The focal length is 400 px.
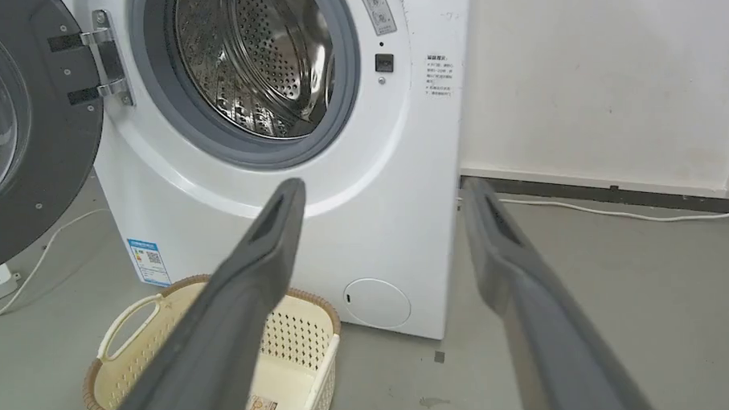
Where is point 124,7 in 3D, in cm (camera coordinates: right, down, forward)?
(-33.0, -27.2, 52.0)

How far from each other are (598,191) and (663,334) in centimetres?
42.5

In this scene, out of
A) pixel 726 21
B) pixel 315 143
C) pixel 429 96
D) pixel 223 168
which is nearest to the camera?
pixel 429 96

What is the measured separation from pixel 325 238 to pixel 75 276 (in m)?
0.656

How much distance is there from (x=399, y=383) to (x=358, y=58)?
50.1 centimetres

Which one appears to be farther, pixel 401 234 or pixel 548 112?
pixel 548 112

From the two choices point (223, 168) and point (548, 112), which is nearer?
point (223, 168)

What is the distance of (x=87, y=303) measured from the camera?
32.56 inches

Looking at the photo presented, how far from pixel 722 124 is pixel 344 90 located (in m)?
0.920

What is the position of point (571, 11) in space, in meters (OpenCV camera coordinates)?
(0.454, -0.422, 0.811)

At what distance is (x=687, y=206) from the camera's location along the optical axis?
38.01 inches

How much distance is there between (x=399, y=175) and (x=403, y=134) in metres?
0.060

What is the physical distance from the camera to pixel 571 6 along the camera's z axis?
805mm

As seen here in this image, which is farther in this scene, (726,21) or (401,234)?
(726,21)

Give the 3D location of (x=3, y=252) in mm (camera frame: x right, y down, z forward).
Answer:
(-495, 66, 543)

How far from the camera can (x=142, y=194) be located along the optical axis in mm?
680

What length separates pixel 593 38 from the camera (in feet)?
2.716

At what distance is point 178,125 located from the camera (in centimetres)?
60.6

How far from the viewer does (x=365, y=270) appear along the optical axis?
63.1cm

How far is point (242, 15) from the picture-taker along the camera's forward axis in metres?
0.734

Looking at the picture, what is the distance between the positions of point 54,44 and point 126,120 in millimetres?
148

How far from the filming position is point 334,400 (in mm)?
633

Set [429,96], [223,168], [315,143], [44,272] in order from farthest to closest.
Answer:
[44,272] > [223,168] > [315,143] > [429,96]
